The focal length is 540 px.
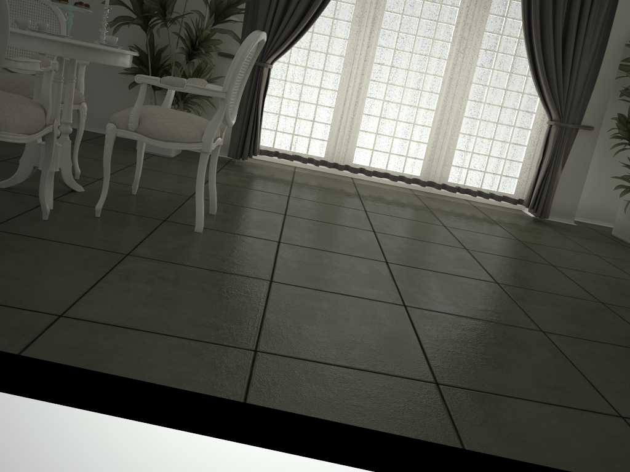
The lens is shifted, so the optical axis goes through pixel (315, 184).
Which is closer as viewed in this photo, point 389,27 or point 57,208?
point 57,208

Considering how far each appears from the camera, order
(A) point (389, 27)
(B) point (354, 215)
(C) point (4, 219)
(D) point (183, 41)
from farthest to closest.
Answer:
(A) point (389, 27)
(D) point (183, 41)
(B) point (354, 215)
(C) point (4, 219)

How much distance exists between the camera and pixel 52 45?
7.99 ft

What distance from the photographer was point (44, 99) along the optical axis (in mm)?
2275

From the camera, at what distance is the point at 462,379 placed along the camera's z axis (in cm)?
179

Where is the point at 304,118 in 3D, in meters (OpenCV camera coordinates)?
(-0.10, -0.63, 5.18)

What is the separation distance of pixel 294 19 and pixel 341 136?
3.81 ft

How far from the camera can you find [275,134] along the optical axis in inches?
203

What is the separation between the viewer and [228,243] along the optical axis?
2696 mm

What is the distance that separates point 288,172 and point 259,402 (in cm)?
374

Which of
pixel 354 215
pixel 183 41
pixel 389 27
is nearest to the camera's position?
pixel 354 215

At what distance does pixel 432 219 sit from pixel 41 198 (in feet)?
9.27

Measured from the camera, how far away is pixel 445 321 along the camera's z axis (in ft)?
7.39

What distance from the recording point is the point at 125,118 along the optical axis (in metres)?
2.62

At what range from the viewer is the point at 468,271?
10.0 feet

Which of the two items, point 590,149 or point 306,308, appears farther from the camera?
point 590,149

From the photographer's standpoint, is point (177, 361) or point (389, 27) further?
point (389, 27)

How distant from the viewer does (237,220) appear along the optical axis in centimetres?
313

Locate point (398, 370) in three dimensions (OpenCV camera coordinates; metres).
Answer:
(0.27, 0.61, 1.76)

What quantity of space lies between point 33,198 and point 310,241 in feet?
4.79

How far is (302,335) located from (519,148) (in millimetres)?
4023

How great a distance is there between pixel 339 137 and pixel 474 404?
12.2 ft

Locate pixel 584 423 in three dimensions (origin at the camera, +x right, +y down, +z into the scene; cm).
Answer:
(83, 73, 167)
